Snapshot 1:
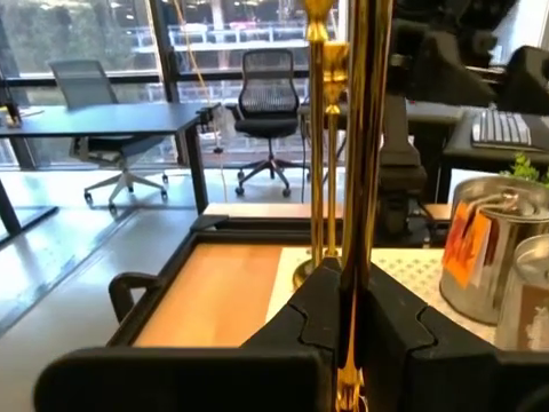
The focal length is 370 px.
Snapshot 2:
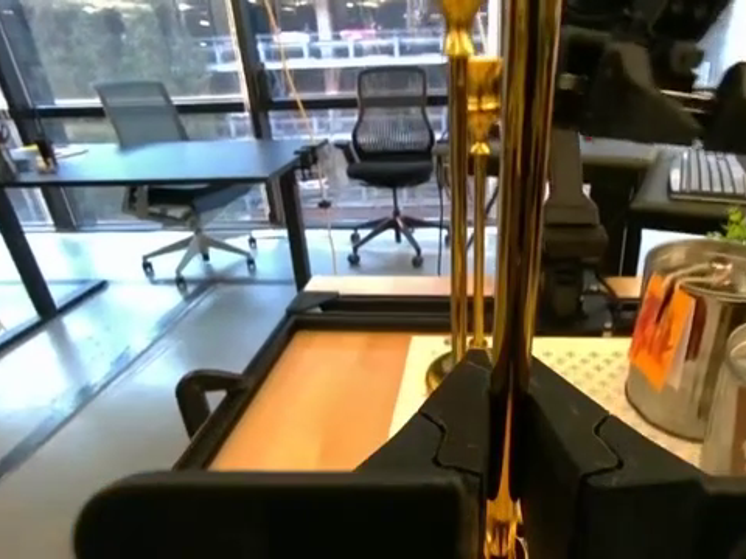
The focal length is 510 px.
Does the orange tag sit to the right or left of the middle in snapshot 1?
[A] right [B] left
[A]
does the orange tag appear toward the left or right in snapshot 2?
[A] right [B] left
[A]
